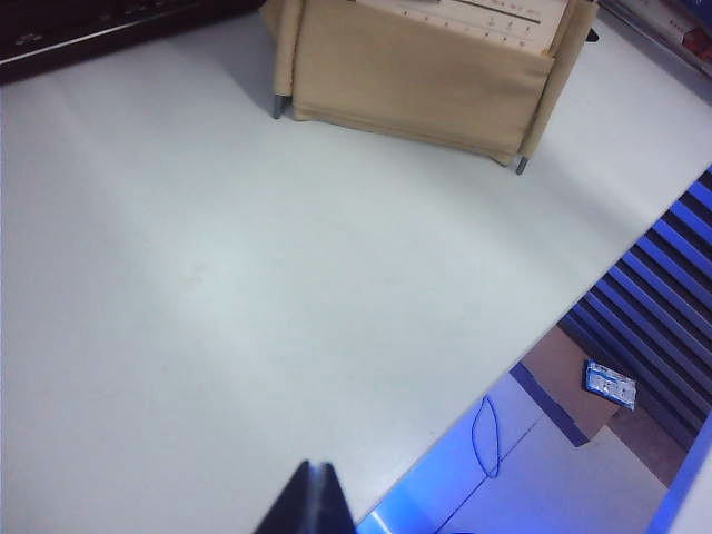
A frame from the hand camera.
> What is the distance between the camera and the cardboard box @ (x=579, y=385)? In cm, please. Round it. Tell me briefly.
The z-distance from the camera to the cardboard box @ (x=579, y=385) is 125cm.
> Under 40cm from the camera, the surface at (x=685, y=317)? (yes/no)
no
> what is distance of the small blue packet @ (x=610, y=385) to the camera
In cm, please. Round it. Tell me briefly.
The small blue packet @ (x=610, y=385) appears at a camera distance of 124cm.
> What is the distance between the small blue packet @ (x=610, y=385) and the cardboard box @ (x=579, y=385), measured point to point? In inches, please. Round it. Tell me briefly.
As the crow flies, the small blue packet @ (x=610, y=385) to the cardboard box @ (x=579, y=385) is 3in.
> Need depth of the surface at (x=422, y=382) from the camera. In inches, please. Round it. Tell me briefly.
The surface at (x=422, y=382) sits 11in from the camera.
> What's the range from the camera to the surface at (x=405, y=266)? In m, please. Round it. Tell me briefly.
In camera coordinates, the surface at (x=405, y=266) has a depth of 0.31m.
